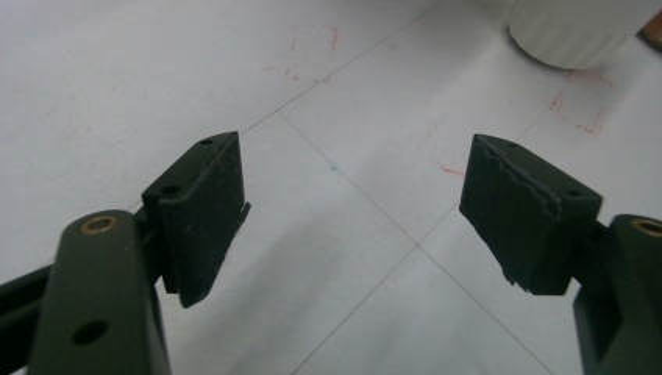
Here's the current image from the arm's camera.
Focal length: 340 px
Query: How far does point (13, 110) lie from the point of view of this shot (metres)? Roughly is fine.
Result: 0.16 metres.
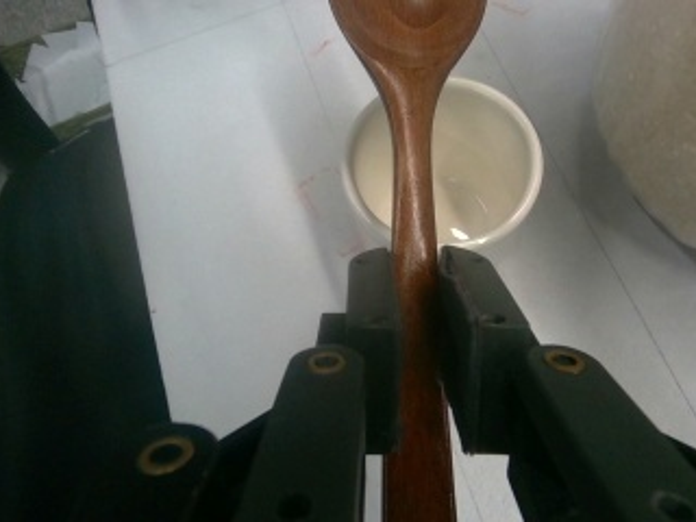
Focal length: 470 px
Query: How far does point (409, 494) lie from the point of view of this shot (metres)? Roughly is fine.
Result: 0.08 metres.
